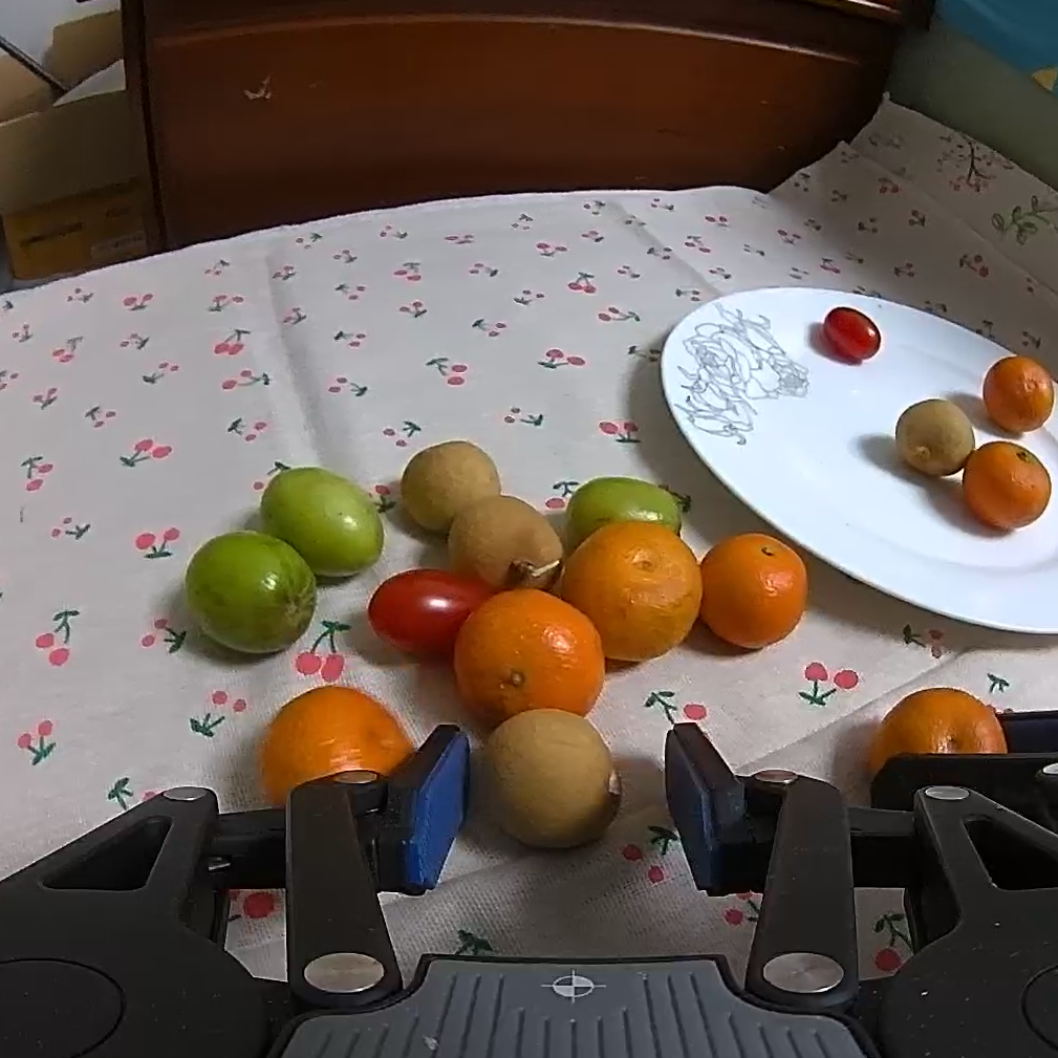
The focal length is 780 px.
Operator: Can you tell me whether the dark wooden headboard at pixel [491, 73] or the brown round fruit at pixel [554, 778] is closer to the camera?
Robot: brown round fruit
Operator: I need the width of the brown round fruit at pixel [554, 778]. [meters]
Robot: 0.025
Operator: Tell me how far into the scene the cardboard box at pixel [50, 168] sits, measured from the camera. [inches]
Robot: 15.8
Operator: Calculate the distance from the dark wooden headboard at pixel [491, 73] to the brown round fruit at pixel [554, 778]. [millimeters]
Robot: 377
